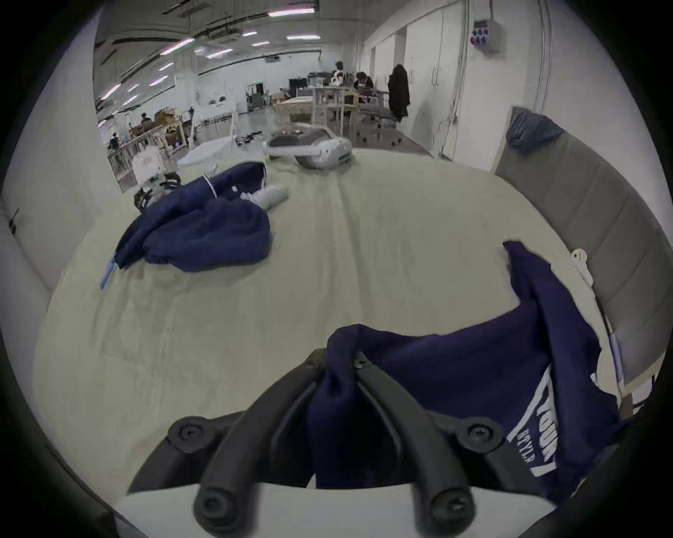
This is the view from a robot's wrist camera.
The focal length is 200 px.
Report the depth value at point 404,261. around 298 millimetres
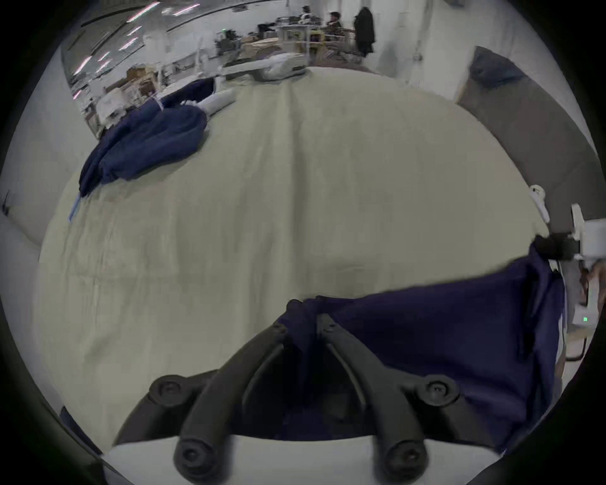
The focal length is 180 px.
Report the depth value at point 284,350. around 78 millimetres
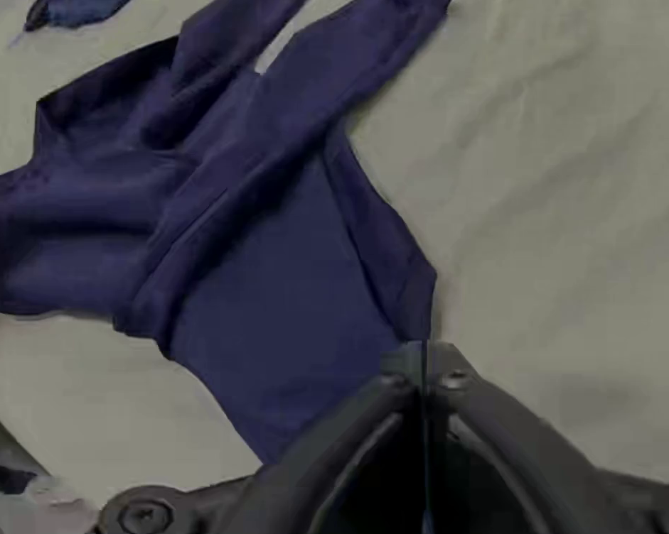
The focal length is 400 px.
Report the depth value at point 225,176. around 314 millimetres
